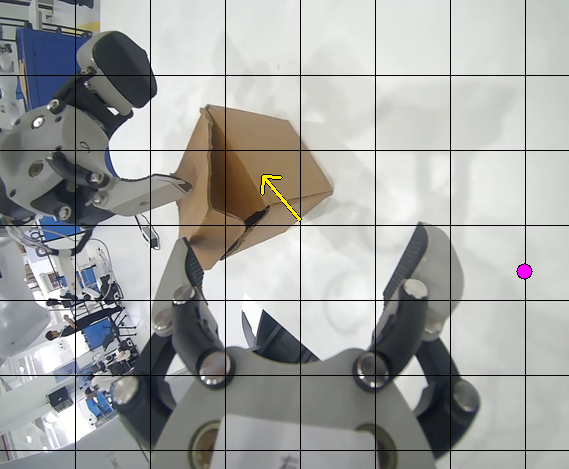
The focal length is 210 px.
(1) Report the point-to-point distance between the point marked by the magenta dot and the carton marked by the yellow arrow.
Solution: around 16.4 centimeters
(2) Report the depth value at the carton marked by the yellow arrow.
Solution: around 13.4 centimeters
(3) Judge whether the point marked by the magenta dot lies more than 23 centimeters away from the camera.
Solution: no
